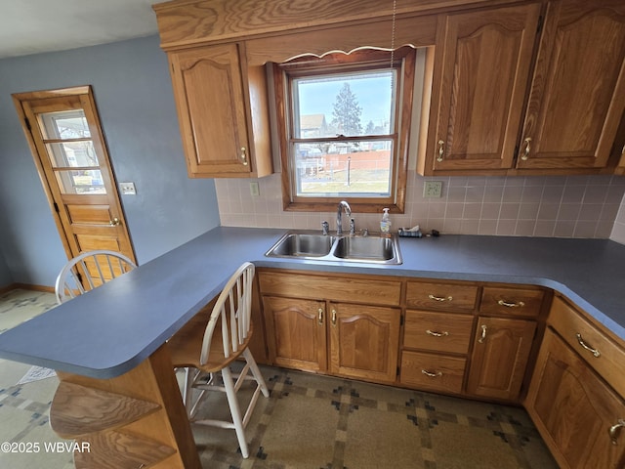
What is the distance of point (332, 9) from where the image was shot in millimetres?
1250

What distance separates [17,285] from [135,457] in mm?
3442

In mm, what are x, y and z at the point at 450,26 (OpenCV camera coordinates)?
(637, -957, 1190)

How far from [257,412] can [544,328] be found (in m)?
1.58

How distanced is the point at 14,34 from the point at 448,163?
2.98 metres

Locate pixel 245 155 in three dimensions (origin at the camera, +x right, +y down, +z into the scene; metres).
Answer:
(-0.41, -0.48, 1.59)

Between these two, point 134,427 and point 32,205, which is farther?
point 32,205

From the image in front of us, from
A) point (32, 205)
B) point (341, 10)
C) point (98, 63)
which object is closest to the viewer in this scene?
point (341, 10)

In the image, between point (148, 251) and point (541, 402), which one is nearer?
point (541, 402)

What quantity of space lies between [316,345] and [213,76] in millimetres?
1715

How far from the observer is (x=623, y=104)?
114 cm

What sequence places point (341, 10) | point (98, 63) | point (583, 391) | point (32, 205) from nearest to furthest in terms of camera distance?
point (583, 391)
point (341, 10)
point (98, 63)
point (32, 205)

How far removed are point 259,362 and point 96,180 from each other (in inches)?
88.7

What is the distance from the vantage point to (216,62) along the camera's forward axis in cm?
145

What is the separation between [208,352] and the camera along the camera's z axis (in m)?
1.13

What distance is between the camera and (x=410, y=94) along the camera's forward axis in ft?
5.21

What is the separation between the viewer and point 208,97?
5.00 ft

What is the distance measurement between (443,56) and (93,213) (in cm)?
311

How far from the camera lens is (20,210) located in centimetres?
269

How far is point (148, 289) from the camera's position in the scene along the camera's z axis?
1.21m

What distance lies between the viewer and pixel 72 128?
232 centimetres

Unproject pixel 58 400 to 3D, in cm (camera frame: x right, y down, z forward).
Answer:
(-98, 64, 99)

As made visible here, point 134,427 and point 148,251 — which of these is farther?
point 148,251
